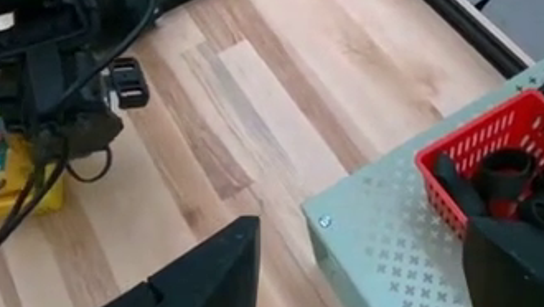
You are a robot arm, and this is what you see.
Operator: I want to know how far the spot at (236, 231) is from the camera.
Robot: around 0.097 m
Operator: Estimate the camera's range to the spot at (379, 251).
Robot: around 0.394 m
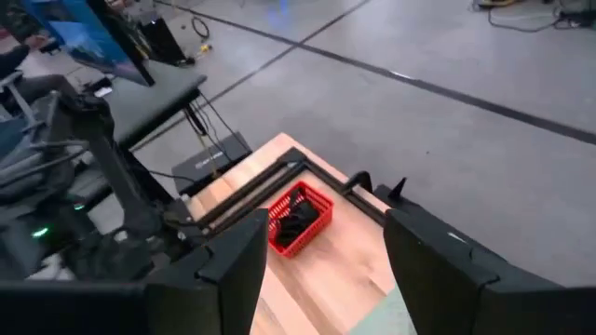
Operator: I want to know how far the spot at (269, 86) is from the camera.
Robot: around 2.930 m
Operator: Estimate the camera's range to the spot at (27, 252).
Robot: around 0.321 m
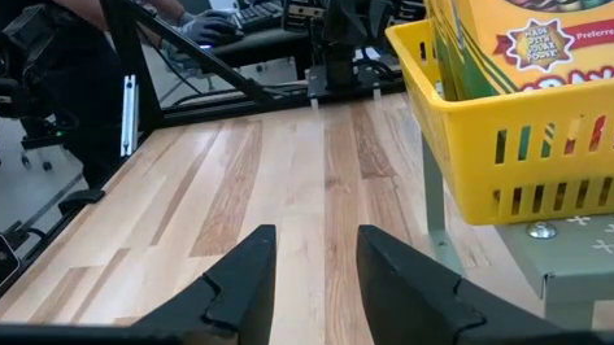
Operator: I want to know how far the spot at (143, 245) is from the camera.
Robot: around 0.439 m
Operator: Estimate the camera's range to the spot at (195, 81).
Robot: around 0.925 m
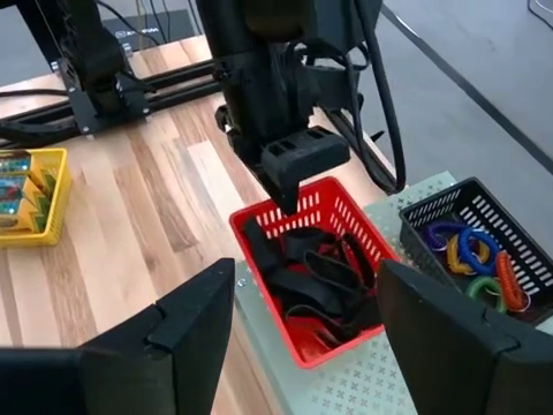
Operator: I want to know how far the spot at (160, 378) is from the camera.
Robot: around 0.054 m
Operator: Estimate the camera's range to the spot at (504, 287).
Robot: around 0.398 m
